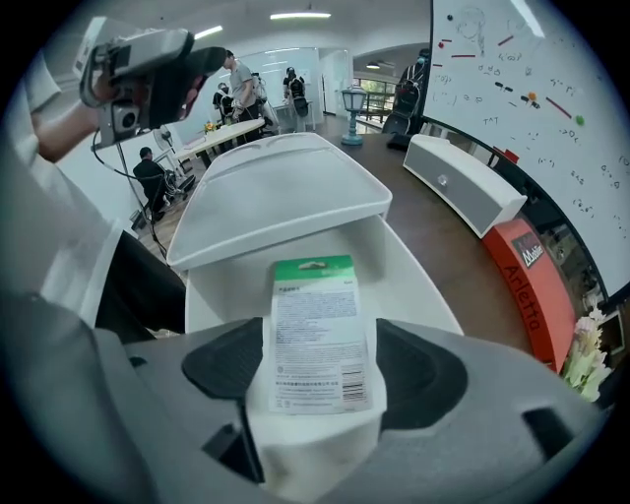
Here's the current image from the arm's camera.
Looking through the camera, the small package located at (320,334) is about 0.10 m away.
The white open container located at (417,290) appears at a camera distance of 0.09 m.
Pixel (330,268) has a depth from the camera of 0.13 m.
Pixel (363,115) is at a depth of 3.51 m.
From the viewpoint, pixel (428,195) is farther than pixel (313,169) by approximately 0.09 m.
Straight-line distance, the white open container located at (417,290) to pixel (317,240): 0.12 m.
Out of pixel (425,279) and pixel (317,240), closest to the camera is pixel (425,279).
